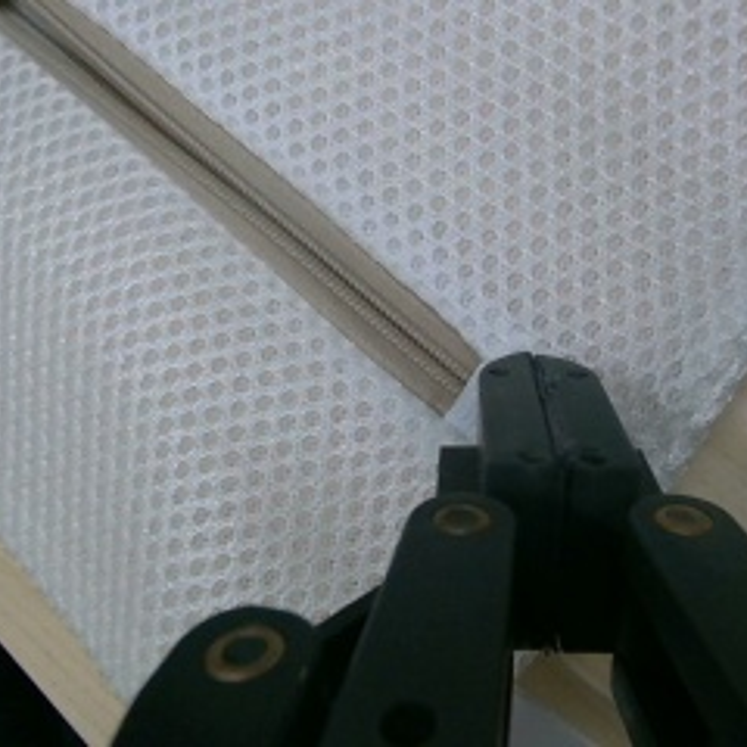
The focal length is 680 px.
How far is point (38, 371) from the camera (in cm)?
13.4
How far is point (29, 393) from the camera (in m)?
0.134
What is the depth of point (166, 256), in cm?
13.0
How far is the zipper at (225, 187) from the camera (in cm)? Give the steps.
True span: about 1.3 cm
Edge pixels: (208, 207), (253, 155)
Span in the image = sqrt((253 - 208)^2 + (207 - 155)^2) = 69 px
Distance = focal length * true span / span in the image = 680 * 1.3 / 69 = 12.8 cm
